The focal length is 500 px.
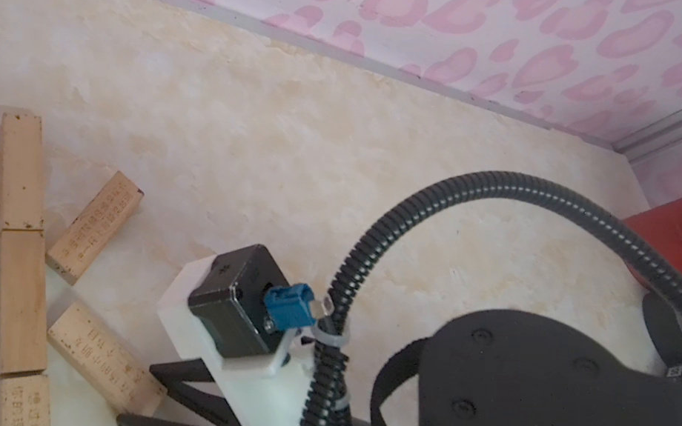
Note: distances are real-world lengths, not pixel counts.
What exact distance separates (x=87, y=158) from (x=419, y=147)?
357 mm

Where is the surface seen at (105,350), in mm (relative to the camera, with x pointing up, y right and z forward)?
(-75, -135, 265)

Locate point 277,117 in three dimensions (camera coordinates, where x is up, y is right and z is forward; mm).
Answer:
(81, -60, 448)

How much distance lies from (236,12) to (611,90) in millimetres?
532

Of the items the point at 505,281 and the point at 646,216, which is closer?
the point at 505,281

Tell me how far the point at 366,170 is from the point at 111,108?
24.9 centimetres

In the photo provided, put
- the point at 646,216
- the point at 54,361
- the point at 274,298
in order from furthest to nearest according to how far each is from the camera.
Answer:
1. the point at 646,216
2. the point at 54,361
3. the point at 274,298

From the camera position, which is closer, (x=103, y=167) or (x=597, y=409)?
(x=597, y=409)

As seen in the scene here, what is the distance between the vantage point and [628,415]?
0.499 ft

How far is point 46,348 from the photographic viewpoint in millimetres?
245

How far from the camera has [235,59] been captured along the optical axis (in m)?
0.443

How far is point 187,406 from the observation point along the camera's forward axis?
0.924 feet

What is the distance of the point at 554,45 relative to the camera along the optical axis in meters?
0.670

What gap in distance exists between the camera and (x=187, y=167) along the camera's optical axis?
364 millimetres

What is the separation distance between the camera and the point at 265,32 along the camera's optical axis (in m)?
0.488

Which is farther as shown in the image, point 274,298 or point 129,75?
point 129,75

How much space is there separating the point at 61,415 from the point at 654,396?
255 millimetres

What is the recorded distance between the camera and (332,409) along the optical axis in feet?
0.577

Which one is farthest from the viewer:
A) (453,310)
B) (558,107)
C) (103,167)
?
(558,107)

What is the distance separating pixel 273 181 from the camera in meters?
0.416

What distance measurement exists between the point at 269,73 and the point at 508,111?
0.396m

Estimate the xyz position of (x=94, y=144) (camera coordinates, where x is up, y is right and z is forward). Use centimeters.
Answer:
(4.5, -17.3, 31.9)

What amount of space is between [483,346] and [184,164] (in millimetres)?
263
